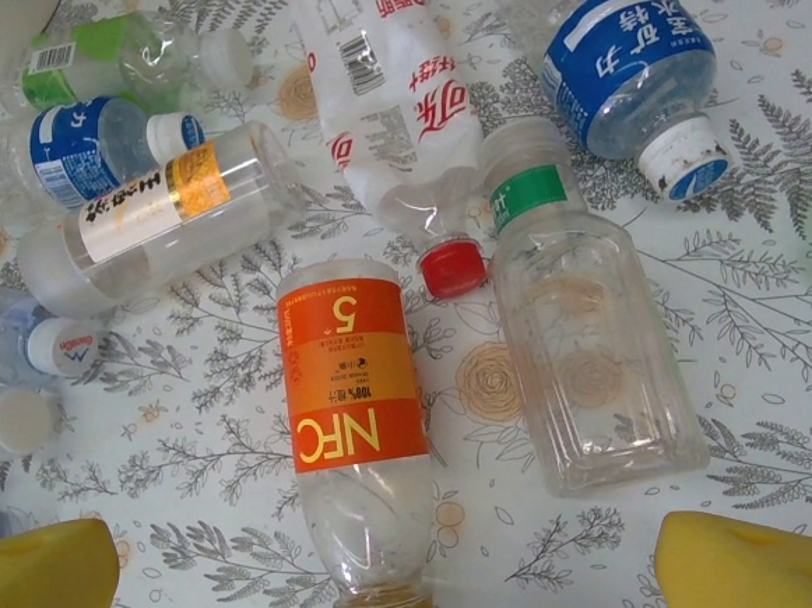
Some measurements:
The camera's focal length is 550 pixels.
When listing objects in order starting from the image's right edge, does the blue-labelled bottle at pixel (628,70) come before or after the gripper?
before
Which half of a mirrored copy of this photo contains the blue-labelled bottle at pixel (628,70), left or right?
left
